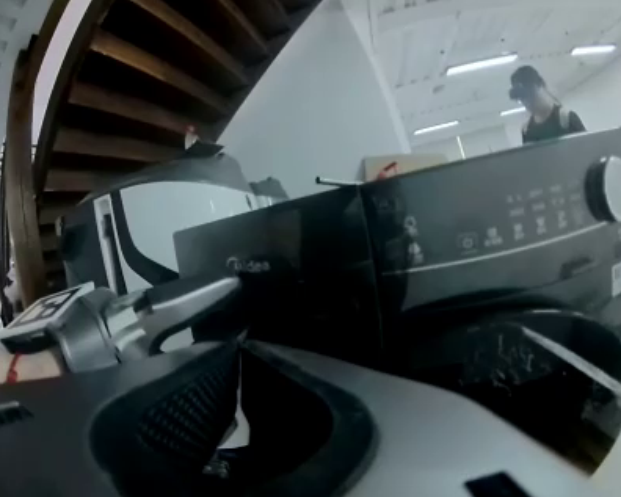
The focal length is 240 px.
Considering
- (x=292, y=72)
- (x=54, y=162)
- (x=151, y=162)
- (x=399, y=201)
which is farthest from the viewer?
(x=292, y=72)

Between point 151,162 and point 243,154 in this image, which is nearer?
point 151,162

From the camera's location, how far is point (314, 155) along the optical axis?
5.409 ft

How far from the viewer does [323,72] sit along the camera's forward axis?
1.492m

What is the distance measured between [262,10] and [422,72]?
302.6 cm

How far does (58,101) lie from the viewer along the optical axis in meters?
0.534

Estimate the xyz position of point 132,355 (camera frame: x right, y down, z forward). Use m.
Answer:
(-0.110, 0.074, 0.119)

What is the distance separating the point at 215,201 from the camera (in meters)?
0.549

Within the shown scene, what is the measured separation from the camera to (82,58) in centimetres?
49.6

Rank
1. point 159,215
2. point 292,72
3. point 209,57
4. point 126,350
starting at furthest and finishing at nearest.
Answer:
point 292,72, point 209,57, point 159,215, point 126,350

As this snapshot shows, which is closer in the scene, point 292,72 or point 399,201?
point 399,201

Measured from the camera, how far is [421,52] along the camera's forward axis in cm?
251.9

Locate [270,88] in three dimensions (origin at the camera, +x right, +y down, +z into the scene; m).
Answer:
(-0.249, -1.220, 1.548)

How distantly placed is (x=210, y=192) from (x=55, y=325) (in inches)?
19.67

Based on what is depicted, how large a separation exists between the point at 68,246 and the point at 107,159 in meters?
0.918

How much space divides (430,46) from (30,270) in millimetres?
4448

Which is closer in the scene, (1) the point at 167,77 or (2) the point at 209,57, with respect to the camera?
(1) the point at 167,77

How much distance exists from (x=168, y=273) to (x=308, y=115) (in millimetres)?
1540

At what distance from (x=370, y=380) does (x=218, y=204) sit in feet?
1.839

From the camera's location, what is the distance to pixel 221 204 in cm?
56.4

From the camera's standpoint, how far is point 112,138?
3.257ft

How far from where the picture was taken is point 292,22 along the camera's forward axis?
53.47 inches

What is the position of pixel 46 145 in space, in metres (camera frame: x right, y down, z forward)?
(-1.239, -0.489, 0.604)
